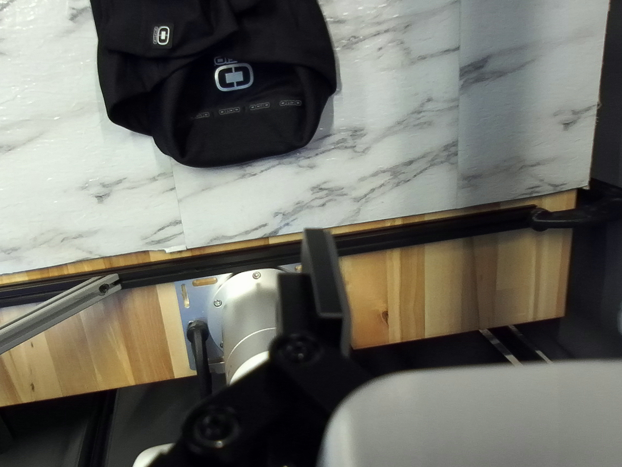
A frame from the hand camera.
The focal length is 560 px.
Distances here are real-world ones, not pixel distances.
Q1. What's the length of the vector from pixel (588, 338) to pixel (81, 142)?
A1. 67.5 cm or so.

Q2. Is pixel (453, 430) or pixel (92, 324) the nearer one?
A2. Closer: pixel (453, 430)

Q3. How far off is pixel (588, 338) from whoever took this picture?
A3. 77.0 cm.

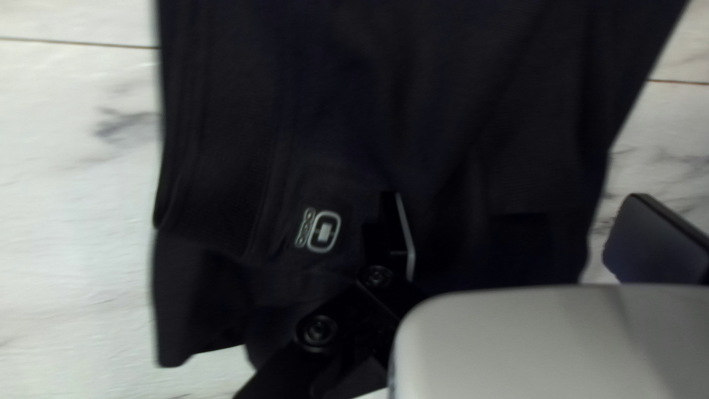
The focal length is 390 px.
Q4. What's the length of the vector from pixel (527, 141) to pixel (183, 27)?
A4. 13.8 cm or so.

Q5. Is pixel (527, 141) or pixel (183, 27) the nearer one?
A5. Closer: pixel (183, 27)

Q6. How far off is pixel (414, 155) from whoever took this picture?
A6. 15.4 cm.

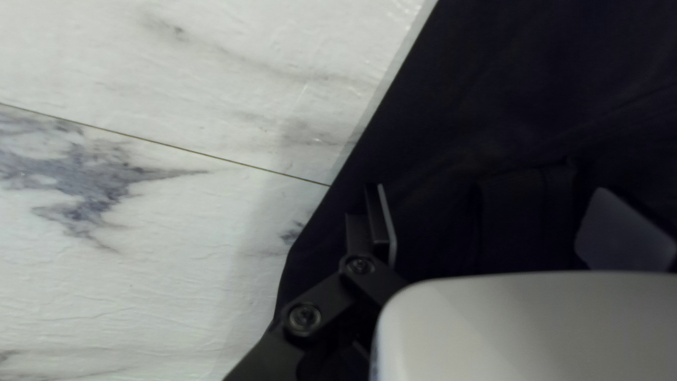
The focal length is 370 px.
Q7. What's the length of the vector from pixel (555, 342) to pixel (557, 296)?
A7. 1.2 cm or so.

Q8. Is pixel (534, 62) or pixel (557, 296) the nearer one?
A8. Closer: pixel (557, 296)

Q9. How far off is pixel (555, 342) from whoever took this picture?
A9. 6.4 cm.

